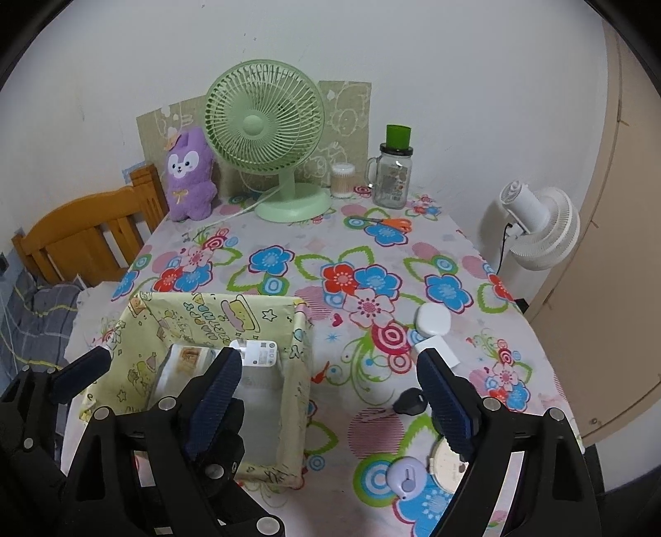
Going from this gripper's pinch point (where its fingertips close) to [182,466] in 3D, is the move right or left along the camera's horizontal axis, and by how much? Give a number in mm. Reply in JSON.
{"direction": "left", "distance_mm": 38}

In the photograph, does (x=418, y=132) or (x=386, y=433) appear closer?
(x=386, y=433)

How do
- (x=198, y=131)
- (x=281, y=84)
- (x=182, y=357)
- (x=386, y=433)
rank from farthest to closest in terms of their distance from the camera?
(x=198, y=131) > (x=281, y=84) > (x=182, y=357) > (x=386, y=433)

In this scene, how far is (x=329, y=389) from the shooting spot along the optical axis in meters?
0.257

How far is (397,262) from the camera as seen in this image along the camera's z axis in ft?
1.333

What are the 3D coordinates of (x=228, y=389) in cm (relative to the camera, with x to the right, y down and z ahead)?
(-4.1, 4.4, 9.2)

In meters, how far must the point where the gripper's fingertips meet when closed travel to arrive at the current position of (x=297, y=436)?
0.079

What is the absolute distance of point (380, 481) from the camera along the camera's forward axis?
182 millimetres

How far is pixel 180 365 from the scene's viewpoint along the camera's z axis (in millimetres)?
239

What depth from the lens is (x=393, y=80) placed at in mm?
450

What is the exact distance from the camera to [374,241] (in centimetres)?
44.8

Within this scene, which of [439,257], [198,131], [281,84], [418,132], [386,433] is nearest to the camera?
[386,433]

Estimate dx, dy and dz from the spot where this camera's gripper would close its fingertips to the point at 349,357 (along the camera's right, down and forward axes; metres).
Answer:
(0.024, 0.049, 0.156)

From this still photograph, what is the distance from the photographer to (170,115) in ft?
1.414

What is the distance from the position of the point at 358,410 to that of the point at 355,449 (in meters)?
0.043

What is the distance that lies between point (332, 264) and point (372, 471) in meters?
0.301

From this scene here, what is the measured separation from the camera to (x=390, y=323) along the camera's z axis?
31.9cm

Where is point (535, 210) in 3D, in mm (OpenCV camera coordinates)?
(588, -205, 523)

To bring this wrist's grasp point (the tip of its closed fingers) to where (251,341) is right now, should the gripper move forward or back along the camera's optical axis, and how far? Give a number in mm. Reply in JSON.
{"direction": "forward", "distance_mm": 97}

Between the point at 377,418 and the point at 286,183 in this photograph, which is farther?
the point at 286,183

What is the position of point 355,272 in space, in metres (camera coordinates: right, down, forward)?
(0.042, -0.017, 0.392)

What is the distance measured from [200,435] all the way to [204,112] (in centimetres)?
46.4

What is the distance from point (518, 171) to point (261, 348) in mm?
918

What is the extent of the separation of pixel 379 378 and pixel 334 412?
6.3 cm

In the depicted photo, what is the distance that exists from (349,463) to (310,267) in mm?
286

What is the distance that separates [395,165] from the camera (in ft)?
1.558

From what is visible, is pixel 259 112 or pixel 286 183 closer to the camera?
pixel 259 112
